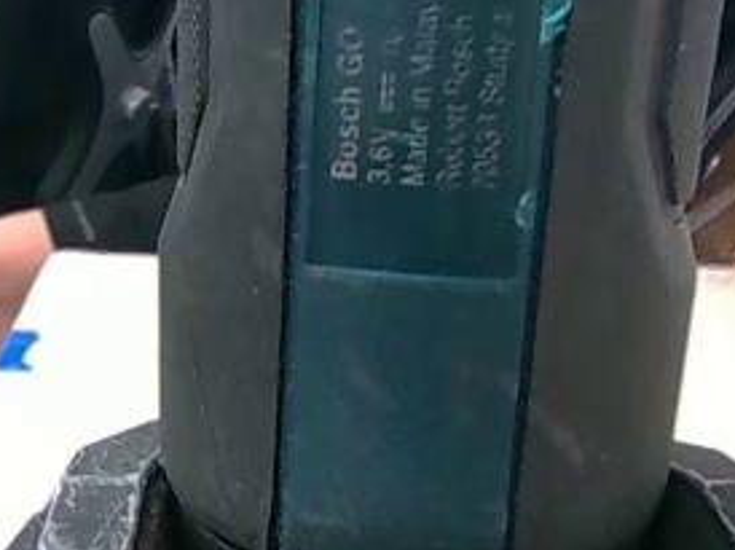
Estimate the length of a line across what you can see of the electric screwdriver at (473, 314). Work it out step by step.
Actual size ≈ 3.5 cm
Endpoints: (162, 303), (688, 323)
Size in the image = sqrt((688 - 162)^2 + (323 - 303)^2) = 526 px
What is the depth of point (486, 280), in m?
0.06
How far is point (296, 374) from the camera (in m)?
0.07
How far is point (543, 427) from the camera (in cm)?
6.6
